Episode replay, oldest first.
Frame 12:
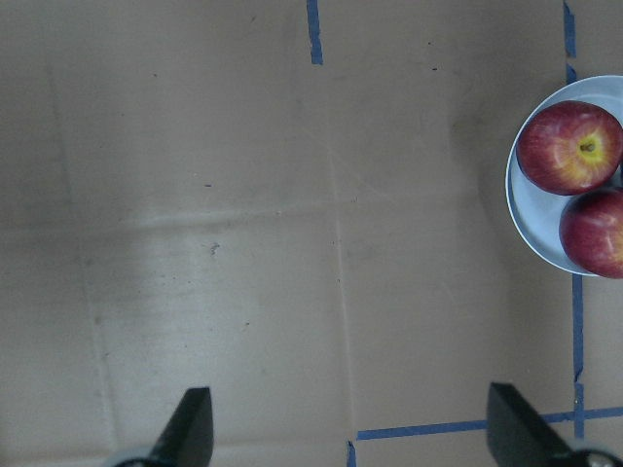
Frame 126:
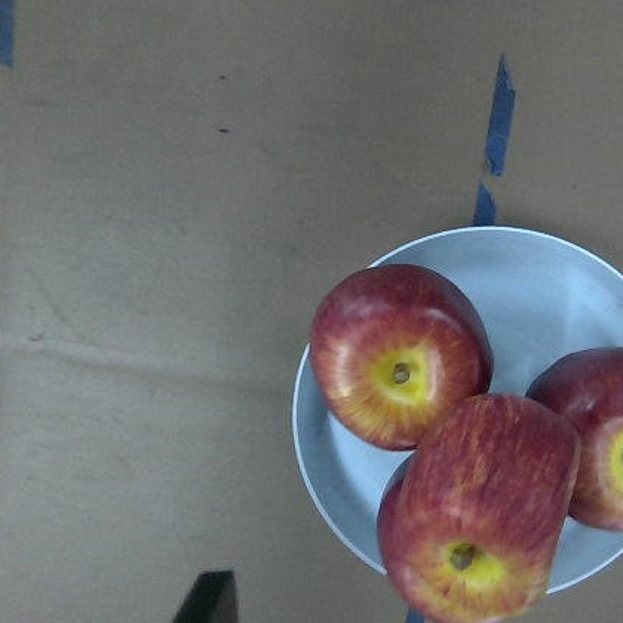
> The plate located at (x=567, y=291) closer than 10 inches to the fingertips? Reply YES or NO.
YES
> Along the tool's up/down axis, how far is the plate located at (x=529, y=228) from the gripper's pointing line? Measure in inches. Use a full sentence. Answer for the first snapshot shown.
To bring the jaws onto the plate located at (x=529, y=228) vertically in the wrist view, the gripper should travel 1.5 inches up.
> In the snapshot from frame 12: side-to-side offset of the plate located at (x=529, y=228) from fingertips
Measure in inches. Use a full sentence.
The side offset from the fingertips to the plate located at (x=529, y=228) works out to 7.5 inches right.
